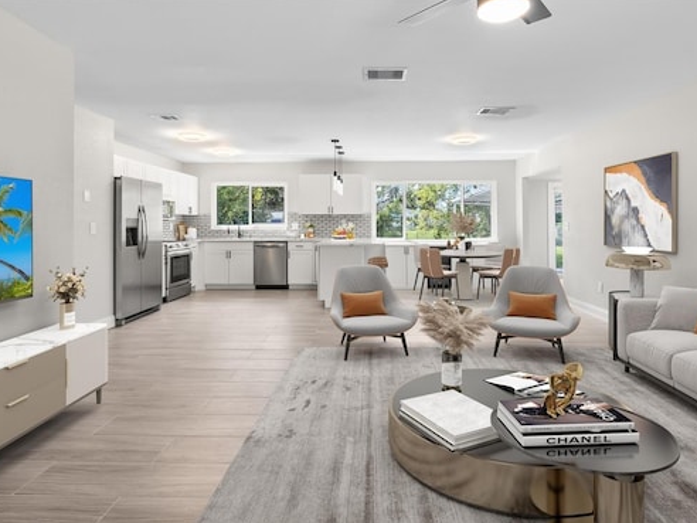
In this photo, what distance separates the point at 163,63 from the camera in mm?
4100

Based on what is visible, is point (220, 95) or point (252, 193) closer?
point (220, 95)

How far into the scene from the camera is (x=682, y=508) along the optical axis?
80.4 inches

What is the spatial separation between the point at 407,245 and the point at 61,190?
6.83 metres

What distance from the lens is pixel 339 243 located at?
742 centimetres

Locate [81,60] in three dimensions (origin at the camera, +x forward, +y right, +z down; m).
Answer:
(4.04, -2.17, -1.64)

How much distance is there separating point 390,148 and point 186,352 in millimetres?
5014

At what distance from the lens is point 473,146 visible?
809cm

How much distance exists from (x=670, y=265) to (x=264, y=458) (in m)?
4.12

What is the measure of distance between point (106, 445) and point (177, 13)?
2681mm

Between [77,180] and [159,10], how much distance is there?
9.23 ft

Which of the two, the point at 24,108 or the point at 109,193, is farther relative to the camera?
the point at 109,193

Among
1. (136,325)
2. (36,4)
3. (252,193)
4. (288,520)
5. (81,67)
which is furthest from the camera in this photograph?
(252,193)

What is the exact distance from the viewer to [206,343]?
5182 mm

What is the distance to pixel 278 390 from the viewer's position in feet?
12.0

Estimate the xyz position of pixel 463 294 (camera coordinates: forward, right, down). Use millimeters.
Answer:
(8169, 1961, 552)

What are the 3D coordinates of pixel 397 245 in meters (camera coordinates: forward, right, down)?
(9.70, 0.99, -0.31)

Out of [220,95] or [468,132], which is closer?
[220,95]

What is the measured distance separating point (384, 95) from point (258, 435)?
358cm

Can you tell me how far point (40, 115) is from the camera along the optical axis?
344 centimetres

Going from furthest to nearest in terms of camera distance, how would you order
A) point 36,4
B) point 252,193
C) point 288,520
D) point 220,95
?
point 252,193
point 220,95
point 36,4
point 288,520

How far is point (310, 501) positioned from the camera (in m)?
2.18

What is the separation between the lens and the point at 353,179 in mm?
9612
